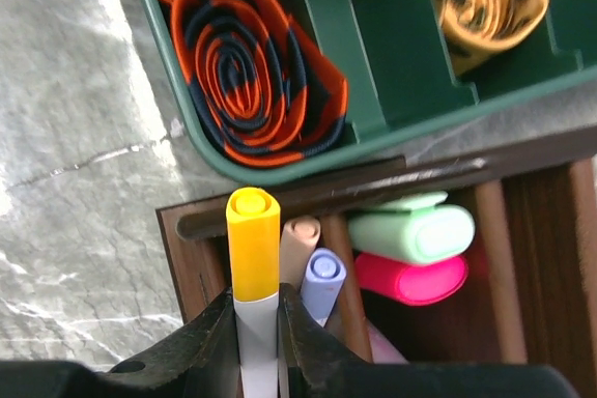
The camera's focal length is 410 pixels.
need to line the fingers up with the pink highlighter seen at (414, 285), which way, left or right?
A) left
B) right
B
Operator question: is the blue pen seen at (325, 269) on the right of the gripper?
A) Yes
B) No
A
The mint highlighter seen at (418, 230) closer than 13 cm to the fingertips?
A) Yes
B) No
A
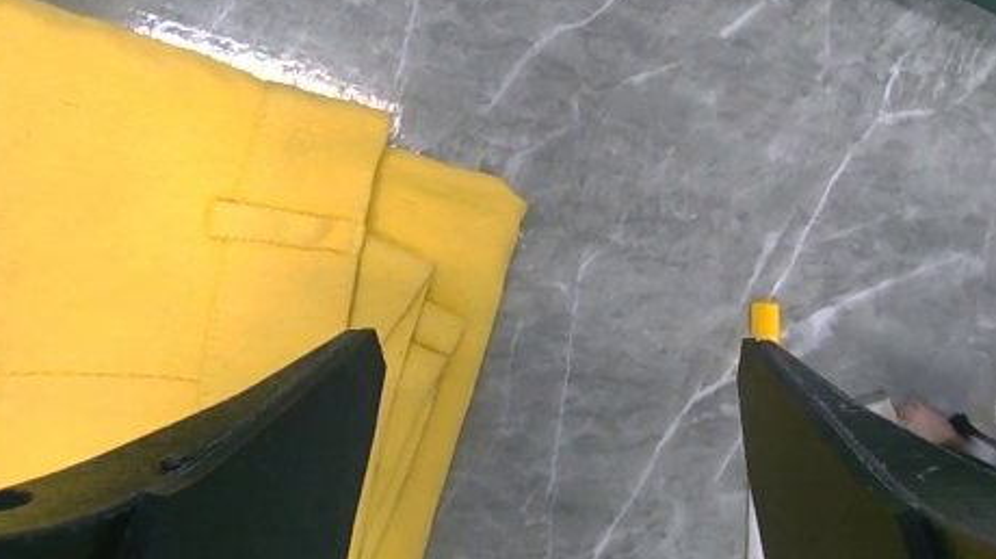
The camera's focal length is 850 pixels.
need to line the fingers up with the yellow cloth seen at (146, 224), which way, left or right?
A) left
B) right
A
